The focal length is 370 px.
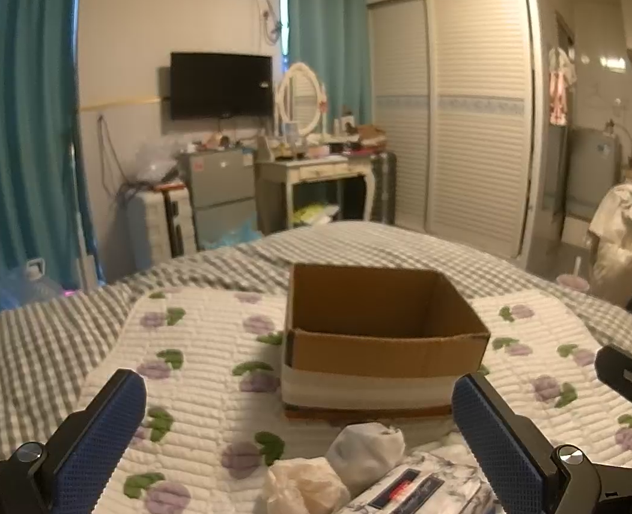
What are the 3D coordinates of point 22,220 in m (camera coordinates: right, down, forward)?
(-1.676, -0.225, 1.633)

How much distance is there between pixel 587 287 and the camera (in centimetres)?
75.6

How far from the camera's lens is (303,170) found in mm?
2283

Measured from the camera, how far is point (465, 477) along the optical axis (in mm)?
231

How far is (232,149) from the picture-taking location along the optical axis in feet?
6.649

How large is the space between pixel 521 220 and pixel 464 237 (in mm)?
496

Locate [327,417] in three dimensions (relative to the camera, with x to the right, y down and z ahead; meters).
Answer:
(0.013, 0.173, 0.375)

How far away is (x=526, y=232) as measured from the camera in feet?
7.211

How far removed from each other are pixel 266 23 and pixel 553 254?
286.0 centimetres

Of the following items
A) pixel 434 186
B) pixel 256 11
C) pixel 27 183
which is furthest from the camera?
pixel 434 186

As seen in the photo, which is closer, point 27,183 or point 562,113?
point 27,183

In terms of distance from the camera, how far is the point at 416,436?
36.0cm

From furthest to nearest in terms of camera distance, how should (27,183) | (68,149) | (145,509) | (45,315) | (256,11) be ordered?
1. (256,11)
2. (68,149)
3. (27,183)
4. (45,315)
5. (145,509)

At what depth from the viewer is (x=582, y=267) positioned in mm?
2343

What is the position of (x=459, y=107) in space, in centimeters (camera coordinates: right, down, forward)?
(103.1, -106.0, 235.2)

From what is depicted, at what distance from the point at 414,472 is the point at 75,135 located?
2.257 metres

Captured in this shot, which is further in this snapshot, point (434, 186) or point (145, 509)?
point (434, 186)

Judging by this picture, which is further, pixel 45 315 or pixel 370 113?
pixel 370 113

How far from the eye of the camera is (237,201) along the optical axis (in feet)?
6.893

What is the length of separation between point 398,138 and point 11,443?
9.947 feet

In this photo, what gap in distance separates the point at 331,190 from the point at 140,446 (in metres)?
2.662

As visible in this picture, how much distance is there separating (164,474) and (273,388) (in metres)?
0.165

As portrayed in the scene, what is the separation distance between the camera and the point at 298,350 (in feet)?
1.118
